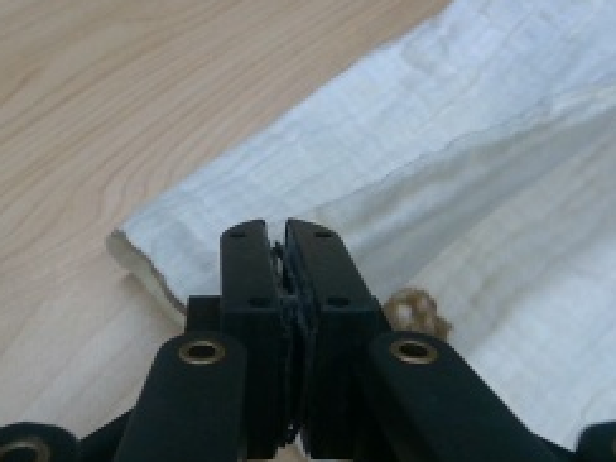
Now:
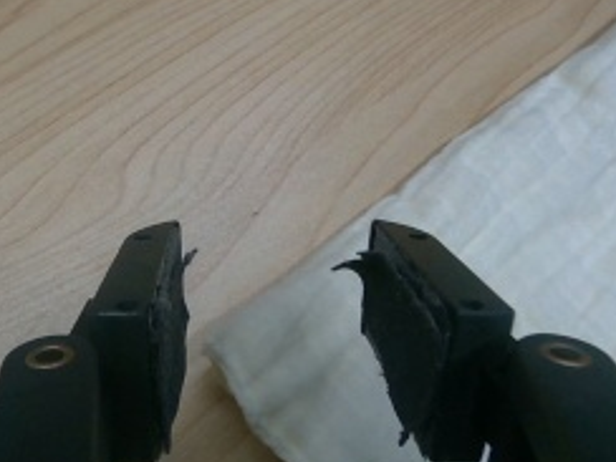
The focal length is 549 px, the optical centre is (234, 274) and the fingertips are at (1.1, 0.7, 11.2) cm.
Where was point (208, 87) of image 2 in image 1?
[166, 126]
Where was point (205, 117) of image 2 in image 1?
[164, 149]
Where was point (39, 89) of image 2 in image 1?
[40, 137]
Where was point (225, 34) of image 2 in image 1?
[181, 84]
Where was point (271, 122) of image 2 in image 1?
[215, 150]
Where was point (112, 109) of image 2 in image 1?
[93, 148]
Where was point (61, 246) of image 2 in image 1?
[56, 249]
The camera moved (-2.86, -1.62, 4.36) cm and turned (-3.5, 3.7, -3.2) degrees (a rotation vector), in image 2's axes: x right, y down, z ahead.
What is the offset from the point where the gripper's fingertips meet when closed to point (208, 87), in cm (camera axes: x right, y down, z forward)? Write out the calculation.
In image 1: (166, 126)
Lens distortion: small
With the camera's turn undone = (166, 126) rotated by (3.5, -3.7, 3.2) degrees = (138, 83)
Parallax in x = 138 - 208 = -70 px
Pixels from centre = 138 - 234 = -96 px
Depth = (focal length · move right - pixels from centre · move ahead) / parallax = (549 · (-2.86) - (-96) · 4.36) / (-70) = (-1570.14 - (-418.56)) / (-70) = -1151.58 / (-70) = 16.5 cm
Right of the camera = (x - centre x) · depth / focal length = (208 - 234) · 16.5 / 549 = -0.8 cm
Down from the camera = (y - centre y) · depth / focal length = (87 - 274) · 16.5 / 549 = -5.6 cm
Offset = (right, down, depth) - fingertips = (-0.8, -5.6, 16.5) - (1.1, 0.7, 11.2) = (-1.9, -6.3, 5.3) cm
Between the fingers? no
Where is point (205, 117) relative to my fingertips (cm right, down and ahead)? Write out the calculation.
In image 1: (164, 149)
Lens distortion: small
With the camera's turn undone = (164, 149) rotated by (3.5, -3.7, 3.2) degrees = (134, 107)
Parallax in x = 134 - 205 = -71 px
Pixels from centre = 134 - 234 = -100 px
Depth = (focal length · move right - pixels from centre · move ahead) / parallax = (549 · (-2.86) - (-100) · 4.36) / (-71) = (-1570.14 - (-436)) / (-71) = -1134.14 / (-71) = 16.0 cm
Right of the camera = (x - centre x) · depth / focal length = (205 - 234) · 16.0 / 549 = -0.8 cm
Down from the camera = (y - centre y) · depth / focal length = (117 - 274) · 16.0 / 549 = -4.6 cm
Offset = (right, down, depth) - fingertips = (-0.8, -4.6, 16.0) - (1.1, 0.7, 11.2) = (-1.9, -5.3, 4.8) cm
Between the fingers? no
